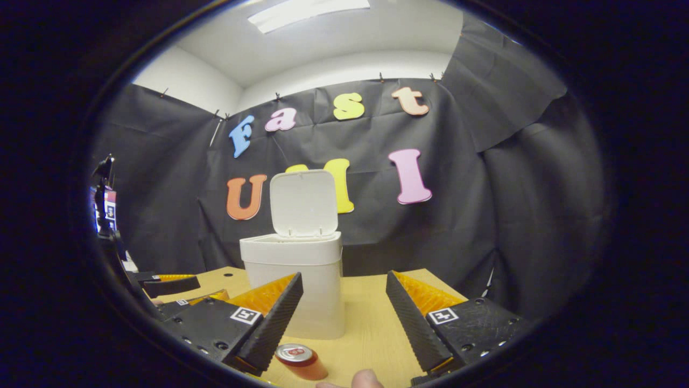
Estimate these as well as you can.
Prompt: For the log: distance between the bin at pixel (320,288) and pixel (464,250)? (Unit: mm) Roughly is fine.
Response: I'd say 748mm.

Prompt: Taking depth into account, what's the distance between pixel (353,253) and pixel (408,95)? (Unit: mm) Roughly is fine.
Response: My estimate is 1076mm.

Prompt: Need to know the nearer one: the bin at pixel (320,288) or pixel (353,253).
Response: The bin at pixel (320,288), it seems.

